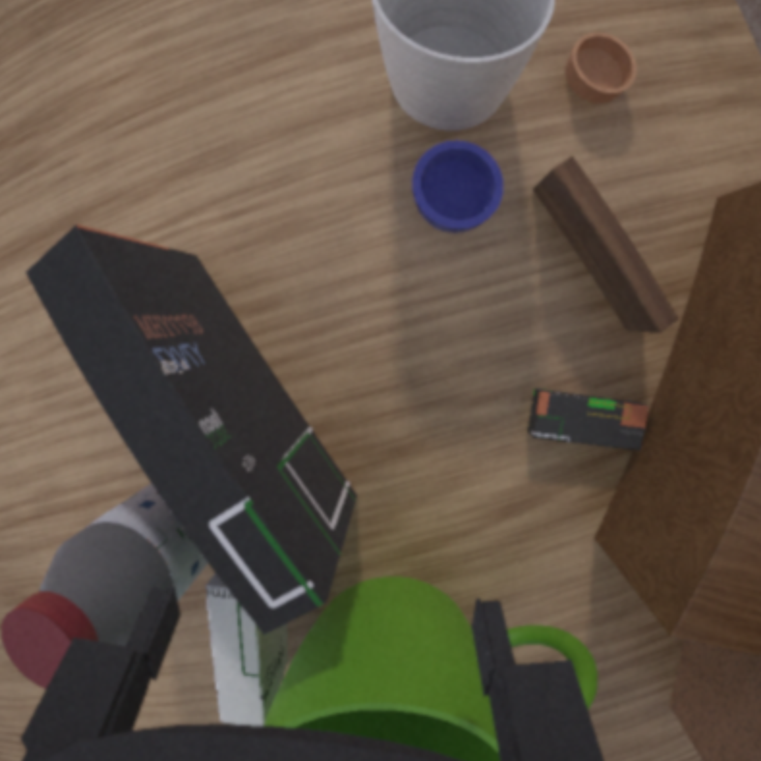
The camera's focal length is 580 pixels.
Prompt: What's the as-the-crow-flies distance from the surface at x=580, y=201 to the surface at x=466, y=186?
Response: 5.8 cm

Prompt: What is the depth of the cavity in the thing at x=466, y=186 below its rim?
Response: 1.8 cm

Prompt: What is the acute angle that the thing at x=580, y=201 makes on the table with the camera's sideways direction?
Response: 55°

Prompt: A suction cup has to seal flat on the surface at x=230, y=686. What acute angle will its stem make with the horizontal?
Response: 90°

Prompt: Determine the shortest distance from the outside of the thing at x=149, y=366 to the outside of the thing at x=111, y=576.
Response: 2.9 cm

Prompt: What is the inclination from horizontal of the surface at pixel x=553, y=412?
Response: 0°

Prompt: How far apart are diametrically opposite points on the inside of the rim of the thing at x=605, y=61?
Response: 2.9 cm

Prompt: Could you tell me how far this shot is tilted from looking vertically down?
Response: 7°

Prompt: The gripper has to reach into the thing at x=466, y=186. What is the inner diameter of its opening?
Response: 3.2 cm

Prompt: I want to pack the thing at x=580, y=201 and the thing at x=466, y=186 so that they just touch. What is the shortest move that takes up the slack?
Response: 1.7 cm

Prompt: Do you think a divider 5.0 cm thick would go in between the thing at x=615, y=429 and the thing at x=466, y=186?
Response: Yes

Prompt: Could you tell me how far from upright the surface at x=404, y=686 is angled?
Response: 0°

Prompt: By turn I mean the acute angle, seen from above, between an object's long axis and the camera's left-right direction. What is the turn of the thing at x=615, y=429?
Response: 7°

